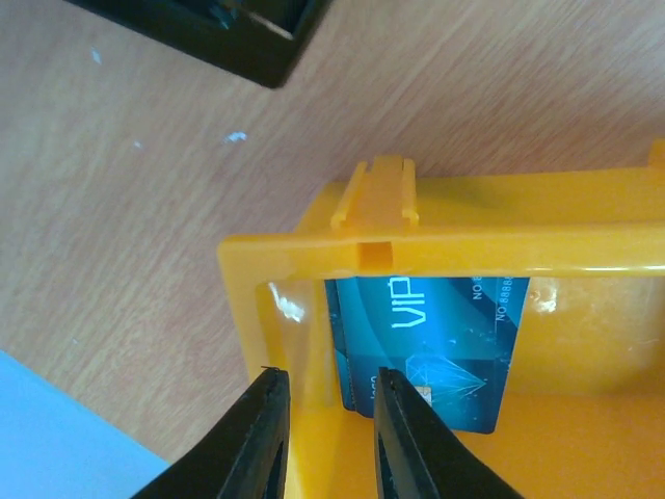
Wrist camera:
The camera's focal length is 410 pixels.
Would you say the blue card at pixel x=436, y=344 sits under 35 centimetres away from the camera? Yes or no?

Yes.

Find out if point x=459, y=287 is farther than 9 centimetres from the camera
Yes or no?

Yes.

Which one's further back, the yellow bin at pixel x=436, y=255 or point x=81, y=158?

Point x=81, y=158.

